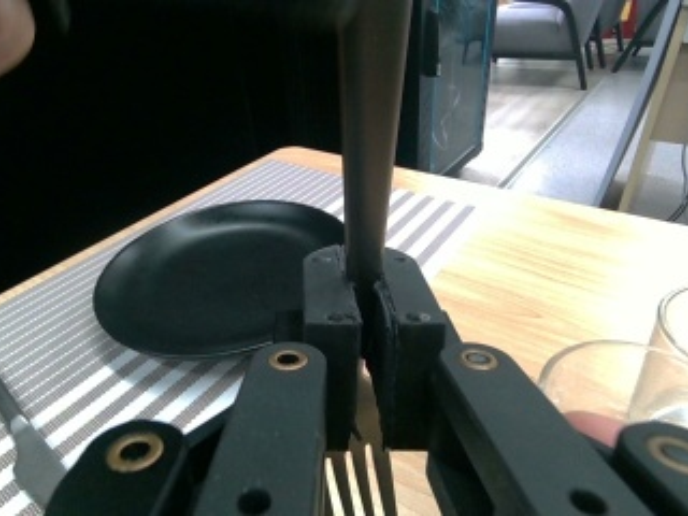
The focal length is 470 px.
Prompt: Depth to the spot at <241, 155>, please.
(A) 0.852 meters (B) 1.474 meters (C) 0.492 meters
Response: B

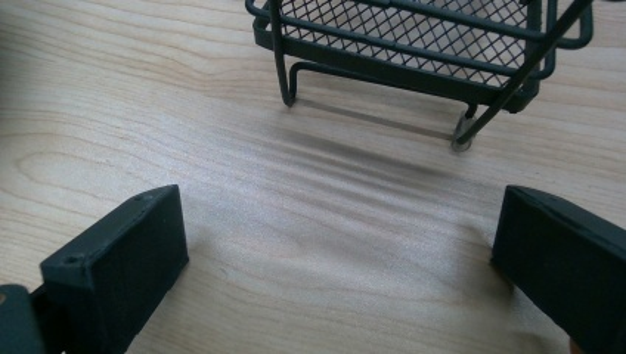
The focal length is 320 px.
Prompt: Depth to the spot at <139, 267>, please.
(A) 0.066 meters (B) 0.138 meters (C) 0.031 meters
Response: A

